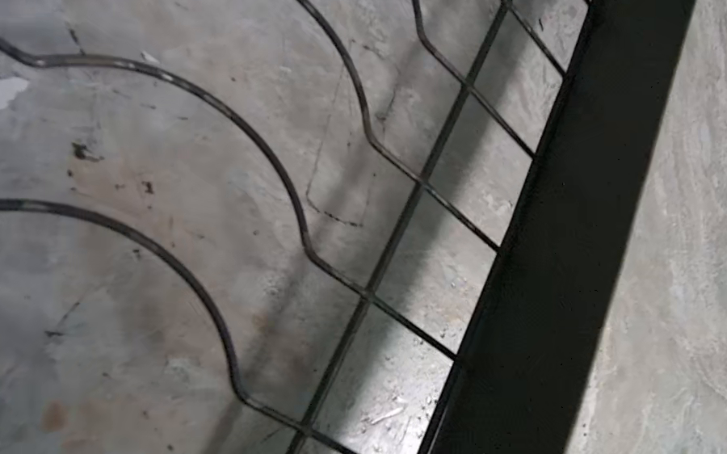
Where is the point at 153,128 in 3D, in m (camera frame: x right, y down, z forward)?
(-0.047, -0.020, 0.151)

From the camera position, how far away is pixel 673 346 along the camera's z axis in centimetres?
23.6

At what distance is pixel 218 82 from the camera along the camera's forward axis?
0.159 m

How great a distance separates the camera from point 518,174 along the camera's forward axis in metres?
0.202

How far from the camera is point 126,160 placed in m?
0.147

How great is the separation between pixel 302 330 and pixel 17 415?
6.2 centimetres

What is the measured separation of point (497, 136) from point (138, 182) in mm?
115

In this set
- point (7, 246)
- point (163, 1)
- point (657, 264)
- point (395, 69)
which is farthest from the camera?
point (657, 264)

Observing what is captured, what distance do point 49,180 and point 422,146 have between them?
0.097 m

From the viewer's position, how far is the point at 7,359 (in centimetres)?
13.0

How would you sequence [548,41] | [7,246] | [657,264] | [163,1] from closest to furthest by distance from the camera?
1. [7,246]
2. [163,1]
3. [548,41]
4. [657,264]

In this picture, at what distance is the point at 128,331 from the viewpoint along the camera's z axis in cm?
14.0

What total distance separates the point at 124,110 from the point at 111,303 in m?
0.042

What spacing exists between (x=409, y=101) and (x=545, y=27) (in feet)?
0.249

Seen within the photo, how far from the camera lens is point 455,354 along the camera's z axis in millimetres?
177

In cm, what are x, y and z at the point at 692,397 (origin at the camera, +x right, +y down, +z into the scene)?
(16.5, 7.9, 23.7)

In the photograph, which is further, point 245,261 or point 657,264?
point 657,264

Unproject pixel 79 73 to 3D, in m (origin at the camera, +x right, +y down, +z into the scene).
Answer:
(-0.060, -0.030, 0.147)

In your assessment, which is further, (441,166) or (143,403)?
(441,166)

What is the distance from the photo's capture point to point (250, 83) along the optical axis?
6.41 inches

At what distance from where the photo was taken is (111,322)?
5.48 inches

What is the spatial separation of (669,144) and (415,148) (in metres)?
0.158

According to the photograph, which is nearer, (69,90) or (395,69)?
(69,90)
